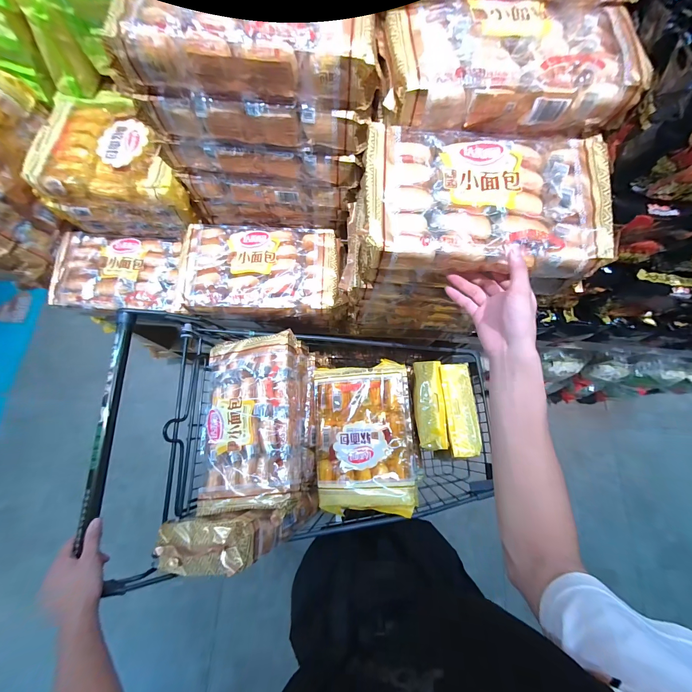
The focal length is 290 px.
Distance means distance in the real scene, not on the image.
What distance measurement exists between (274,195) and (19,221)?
0.528m

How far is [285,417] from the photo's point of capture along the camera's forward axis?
1.924ft

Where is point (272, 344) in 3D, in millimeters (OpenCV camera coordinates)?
(-158, -3, 629)

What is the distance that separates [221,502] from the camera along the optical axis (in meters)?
0.544

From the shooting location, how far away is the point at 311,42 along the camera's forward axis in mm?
370

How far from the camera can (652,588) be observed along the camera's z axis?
1330 mm

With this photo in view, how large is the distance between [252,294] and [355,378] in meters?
0.299

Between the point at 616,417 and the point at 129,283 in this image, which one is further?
the point at 616,417

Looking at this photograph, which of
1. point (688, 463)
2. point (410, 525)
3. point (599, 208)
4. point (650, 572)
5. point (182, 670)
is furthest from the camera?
point (688, 463)

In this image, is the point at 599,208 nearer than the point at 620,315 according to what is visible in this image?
Yes

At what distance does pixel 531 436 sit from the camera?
34.4 cm

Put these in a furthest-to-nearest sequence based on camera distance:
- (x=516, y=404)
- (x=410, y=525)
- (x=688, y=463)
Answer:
(x=688, y=463), (x=410, y=525), (x=516, y=404)

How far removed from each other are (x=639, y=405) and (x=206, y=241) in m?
2.019

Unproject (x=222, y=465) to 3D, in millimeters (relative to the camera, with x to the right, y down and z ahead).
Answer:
(-242, 235, 576)

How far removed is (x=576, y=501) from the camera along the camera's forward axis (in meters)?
1.436

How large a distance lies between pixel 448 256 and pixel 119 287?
0.730 meters

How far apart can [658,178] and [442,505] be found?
26.92 inches

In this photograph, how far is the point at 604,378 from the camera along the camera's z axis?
3.248 ft

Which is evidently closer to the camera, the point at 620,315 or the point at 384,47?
the point at 384,47

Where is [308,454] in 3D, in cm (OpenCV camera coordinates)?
(-8.8, 25.6, 69.3)

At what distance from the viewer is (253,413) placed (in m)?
0.589

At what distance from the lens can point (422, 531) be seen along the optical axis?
0.665m

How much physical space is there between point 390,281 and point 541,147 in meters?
0.279
